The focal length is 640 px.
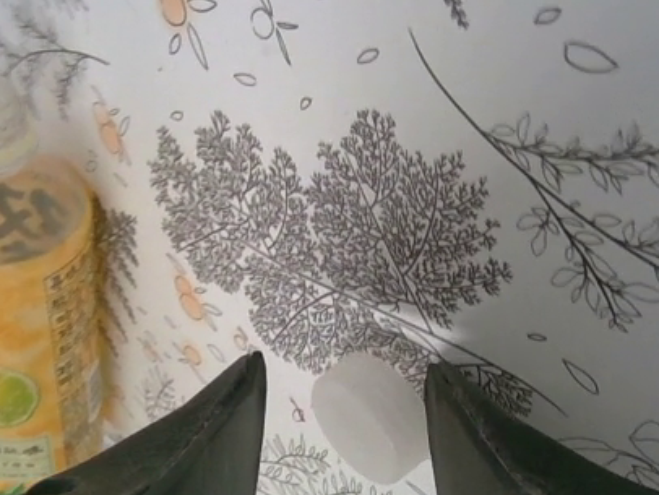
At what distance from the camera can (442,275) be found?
0.14 m

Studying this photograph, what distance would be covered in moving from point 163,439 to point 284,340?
9.4 cm

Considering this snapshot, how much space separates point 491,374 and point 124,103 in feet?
0.43

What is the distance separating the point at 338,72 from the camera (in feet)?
0.44

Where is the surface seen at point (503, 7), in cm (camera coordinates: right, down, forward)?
(2.8, -3.9, 10.4)

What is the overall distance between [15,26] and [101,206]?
0.07 m

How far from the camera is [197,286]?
20.9cm

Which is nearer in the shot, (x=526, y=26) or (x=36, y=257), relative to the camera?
(x=526, y=26)

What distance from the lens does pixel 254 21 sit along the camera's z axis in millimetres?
144

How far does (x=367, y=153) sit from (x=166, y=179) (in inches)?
3.22

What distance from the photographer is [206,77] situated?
163 millimetres

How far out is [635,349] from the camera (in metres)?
0.11

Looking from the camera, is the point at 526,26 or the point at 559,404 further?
the point at 559,404

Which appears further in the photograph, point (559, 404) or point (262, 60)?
point (262, 60)

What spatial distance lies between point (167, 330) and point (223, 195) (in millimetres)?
79

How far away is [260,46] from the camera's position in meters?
0.15

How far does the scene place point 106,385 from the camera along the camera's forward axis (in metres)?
0.31

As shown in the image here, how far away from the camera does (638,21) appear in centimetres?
9.1

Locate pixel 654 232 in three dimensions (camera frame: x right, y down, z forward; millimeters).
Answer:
(52, -2, 101)

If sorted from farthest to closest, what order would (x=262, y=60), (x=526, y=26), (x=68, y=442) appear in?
1. (x=68, y=442)
2. (x=262, y=60)
3. (x=526, y=26)

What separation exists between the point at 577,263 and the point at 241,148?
0.292 feet

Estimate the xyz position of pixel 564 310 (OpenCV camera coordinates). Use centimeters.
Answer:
(4.4, 1.2, 11.8)

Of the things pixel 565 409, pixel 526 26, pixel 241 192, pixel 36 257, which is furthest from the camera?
pixel 36 257
